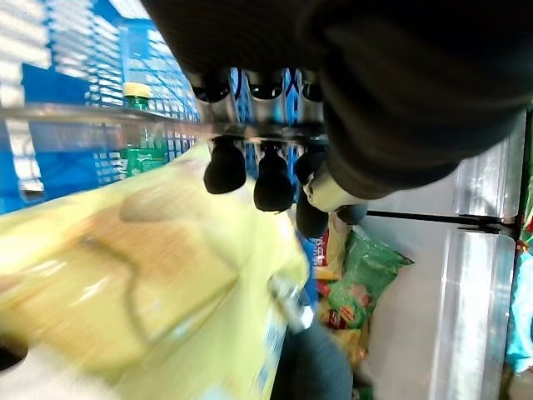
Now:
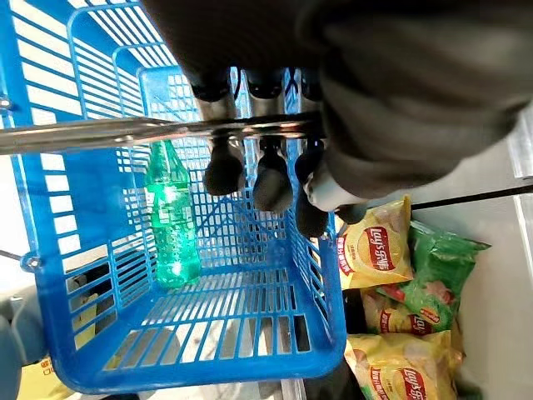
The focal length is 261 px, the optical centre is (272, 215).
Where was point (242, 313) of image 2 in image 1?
hidden
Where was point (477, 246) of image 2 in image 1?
[403, 260]
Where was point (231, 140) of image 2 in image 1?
on the gripper
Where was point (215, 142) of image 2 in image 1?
on the gripper
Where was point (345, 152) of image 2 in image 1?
on the gripper
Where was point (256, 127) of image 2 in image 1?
moved
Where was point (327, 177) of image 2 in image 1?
on the gripper
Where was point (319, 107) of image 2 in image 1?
on the gripper
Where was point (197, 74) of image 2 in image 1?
on the gripper
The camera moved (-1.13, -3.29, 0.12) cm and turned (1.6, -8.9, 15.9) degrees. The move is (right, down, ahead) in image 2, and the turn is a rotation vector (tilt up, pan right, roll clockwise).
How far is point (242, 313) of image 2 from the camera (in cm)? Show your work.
Match in image 1: hidden, so can't triangulate
Depth ~ 29.7 cm
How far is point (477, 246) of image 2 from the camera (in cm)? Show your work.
Match in image 1: (403, 260)
Lens distortion: small
With the camera's turn undone = (403, 260) rotated by (-1.6, 8.9, -15.9) degrees = (468, 225)
Shift in y = 225 - 246 = -21 px
Pixels from centre = 225 - 215 = 10 px
Depth = (focal length * move down - pixels from centre * move ahead) / shift = (261 * (-3.29) - 10 * 0.12) / (-21) = (-858.69 - 1.2) / (-21) = -859.89 / (-21) = 40.9 cm
